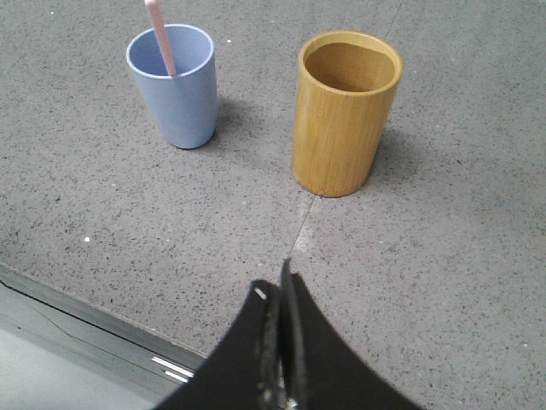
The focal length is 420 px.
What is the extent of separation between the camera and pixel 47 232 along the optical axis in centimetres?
39.3

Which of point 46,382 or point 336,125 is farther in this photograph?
point 46,382

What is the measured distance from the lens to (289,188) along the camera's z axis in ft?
1.384

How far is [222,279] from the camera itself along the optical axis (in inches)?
14.37

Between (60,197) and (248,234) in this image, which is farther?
(60,197)

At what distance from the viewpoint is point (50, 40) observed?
0.565 m

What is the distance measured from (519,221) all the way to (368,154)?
0.528 ft

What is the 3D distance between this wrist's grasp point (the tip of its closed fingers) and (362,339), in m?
0.244

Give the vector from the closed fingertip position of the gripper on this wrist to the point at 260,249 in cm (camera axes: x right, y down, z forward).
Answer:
(-1.2, 1.8, 26.5)

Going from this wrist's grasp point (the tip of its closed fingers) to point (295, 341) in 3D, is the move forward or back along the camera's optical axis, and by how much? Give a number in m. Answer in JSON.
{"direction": "back", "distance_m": 0.035}

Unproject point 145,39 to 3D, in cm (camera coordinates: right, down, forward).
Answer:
(-11.7, -14.5, 39.5)

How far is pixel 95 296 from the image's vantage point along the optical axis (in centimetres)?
35.6

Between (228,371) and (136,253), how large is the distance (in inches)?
12.99

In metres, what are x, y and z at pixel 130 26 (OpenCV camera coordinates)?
(-0.192, -0.232, 0.584)

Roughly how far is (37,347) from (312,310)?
1261 millimetres

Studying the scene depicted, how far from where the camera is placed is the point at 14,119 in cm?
48.0

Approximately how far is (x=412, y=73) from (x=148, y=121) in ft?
1.072

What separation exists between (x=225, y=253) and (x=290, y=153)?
5.29 inches

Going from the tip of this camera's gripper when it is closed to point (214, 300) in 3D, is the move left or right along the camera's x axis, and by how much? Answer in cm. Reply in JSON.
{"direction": "left", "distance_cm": 5.0}

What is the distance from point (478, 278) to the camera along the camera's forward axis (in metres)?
0.366

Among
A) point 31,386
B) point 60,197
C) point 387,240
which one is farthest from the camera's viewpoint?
point 31,386

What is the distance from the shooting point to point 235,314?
347 millimetres

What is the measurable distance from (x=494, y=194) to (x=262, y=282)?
38.2 centimetres

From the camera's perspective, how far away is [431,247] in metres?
0.383

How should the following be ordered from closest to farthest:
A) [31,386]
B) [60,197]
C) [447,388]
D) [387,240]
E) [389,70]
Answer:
1. [447,388]
2. [389,70]
3. [387,240]
4. [60,197]
5. [31,386]

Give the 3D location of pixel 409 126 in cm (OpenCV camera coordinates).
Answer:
(15.6, -7.6, 47.3)

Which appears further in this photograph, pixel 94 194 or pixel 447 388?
pixel 94 194
